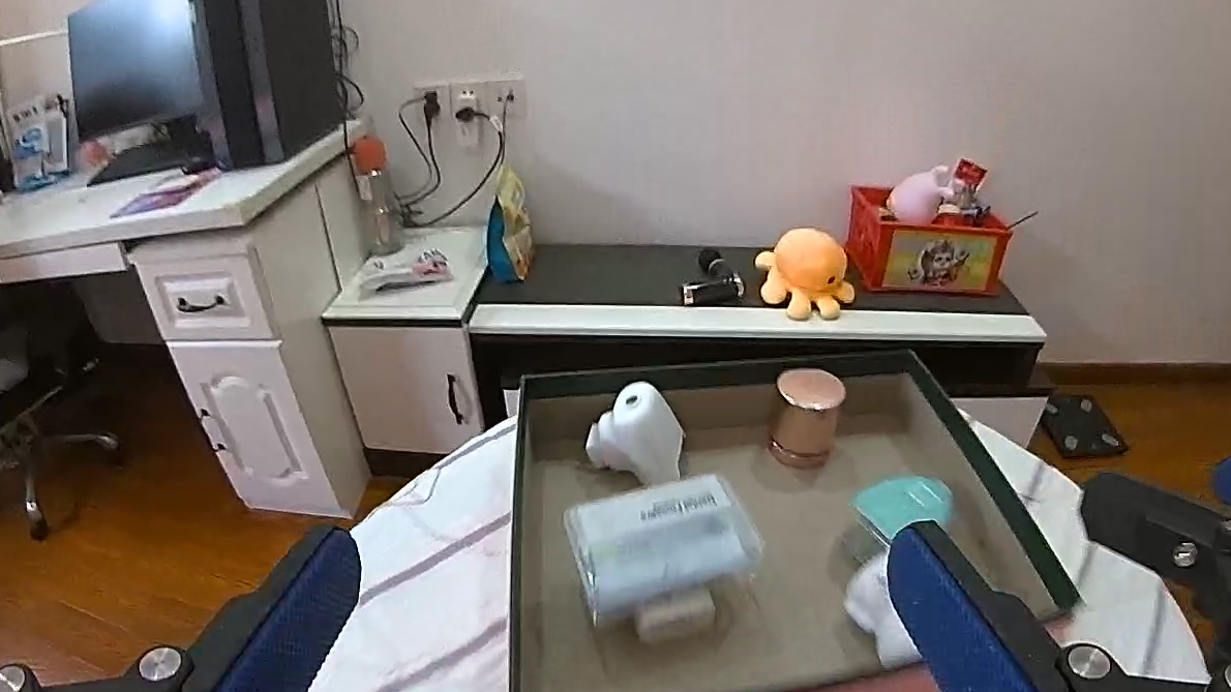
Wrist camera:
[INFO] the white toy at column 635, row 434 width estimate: 2.1 inches
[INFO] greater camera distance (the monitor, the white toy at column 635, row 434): The monitor
